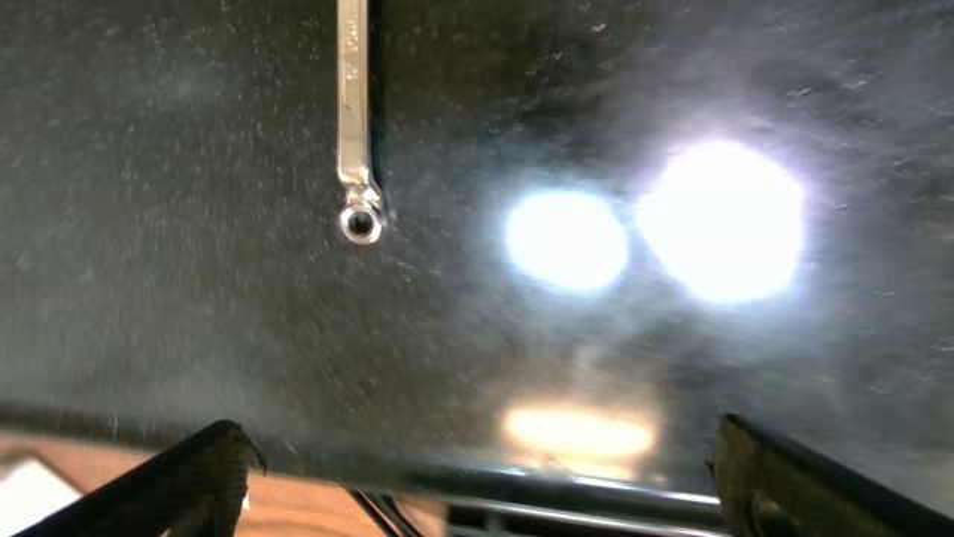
Q: Could you estimate how far the wrench at x=354, y=103 is from the fingertips of the gripper?
A: 16.2cm
